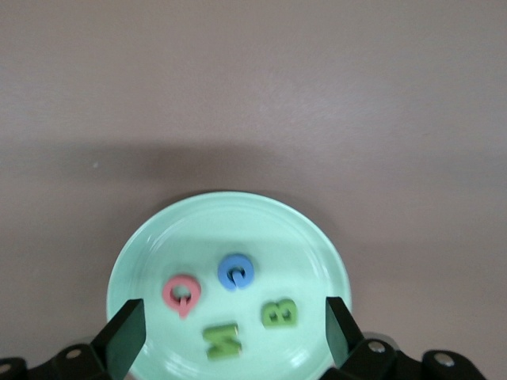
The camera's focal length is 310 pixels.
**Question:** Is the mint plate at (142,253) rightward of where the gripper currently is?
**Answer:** No

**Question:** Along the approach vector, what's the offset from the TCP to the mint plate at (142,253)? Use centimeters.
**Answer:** 8.6 cm

